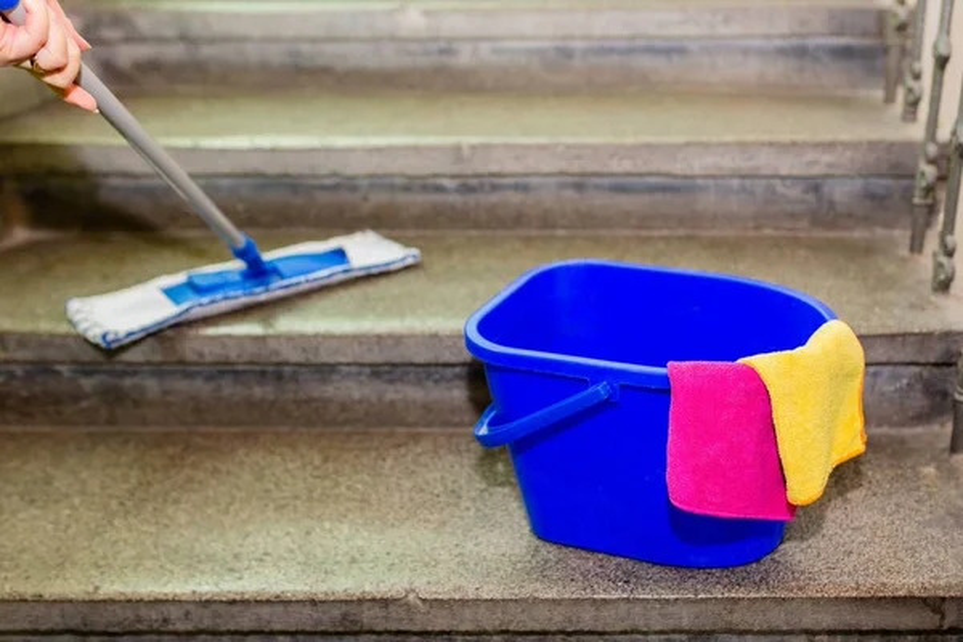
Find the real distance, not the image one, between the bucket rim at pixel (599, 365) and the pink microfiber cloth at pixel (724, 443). 0.14 m
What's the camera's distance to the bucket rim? 1.51 m
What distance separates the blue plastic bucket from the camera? 1.51 m
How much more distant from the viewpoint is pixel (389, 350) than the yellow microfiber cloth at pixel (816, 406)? 0.38 m
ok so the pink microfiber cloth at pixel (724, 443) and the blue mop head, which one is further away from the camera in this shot The blue mop head
